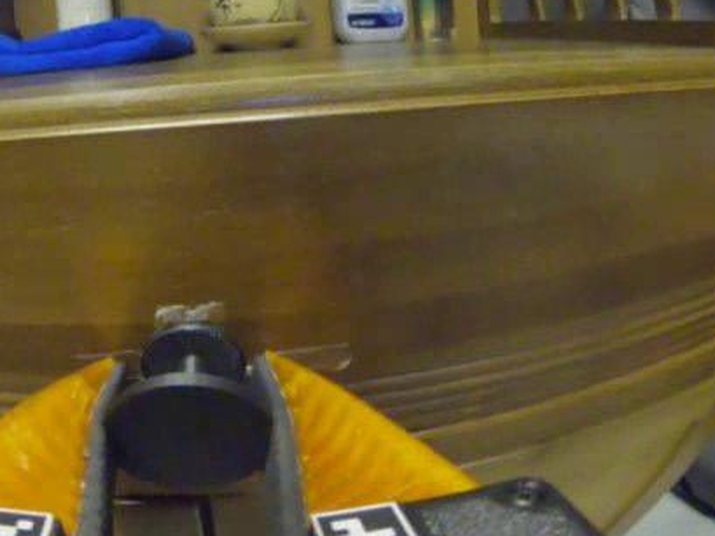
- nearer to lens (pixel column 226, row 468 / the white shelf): not in the image
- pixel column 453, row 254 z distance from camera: 15 cm
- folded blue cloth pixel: column 74, row 48
